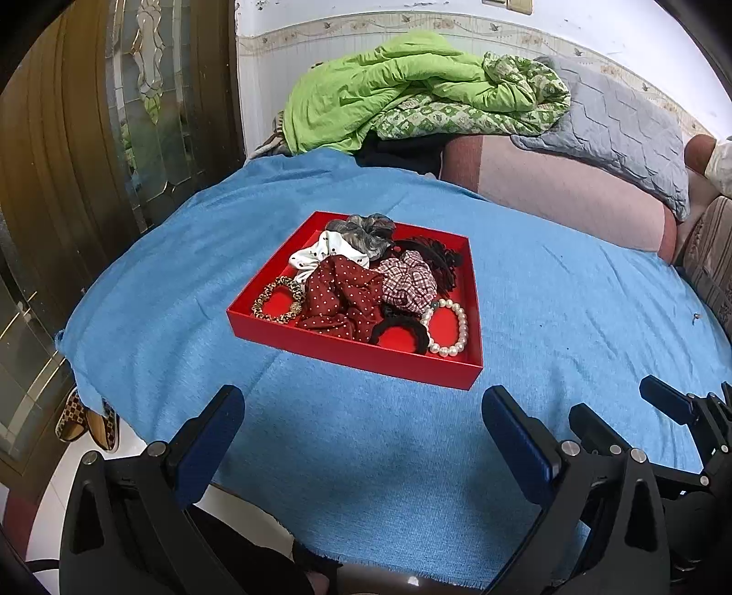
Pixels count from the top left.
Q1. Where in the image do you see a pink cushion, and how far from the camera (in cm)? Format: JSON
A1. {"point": [563, 192], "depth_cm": 55}

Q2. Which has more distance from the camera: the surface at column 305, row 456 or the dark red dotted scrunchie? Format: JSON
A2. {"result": "dark red dotted scrunchie"}

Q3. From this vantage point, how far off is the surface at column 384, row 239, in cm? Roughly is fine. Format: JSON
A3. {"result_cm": 35}

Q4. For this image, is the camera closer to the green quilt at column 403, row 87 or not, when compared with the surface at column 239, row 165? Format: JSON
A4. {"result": true}

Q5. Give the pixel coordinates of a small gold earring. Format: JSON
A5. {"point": null}

